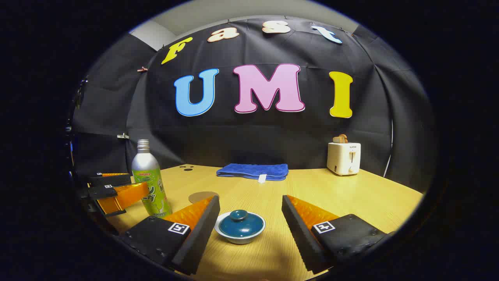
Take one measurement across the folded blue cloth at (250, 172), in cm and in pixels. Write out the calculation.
Real size ≈ 37.5 cm
Endpoints: (216, 172), (288, 172)
Size in the image = 288 − 216 = 72 px
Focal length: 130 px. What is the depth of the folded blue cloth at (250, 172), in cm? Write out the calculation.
Depth = focal length × real size / size in the image = 130 × 37.5 / 72 = 67.7 cm
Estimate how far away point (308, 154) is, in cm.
68.6
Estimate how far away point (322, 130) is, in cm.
63.2
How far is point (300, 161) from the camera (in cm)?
70.6
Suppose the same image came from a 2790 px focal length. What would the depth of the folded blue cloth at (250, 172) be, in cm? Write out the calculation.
Depth = focal length × real size / size in the image = 2790 × 37.5 / 72 = 1453.1 cm
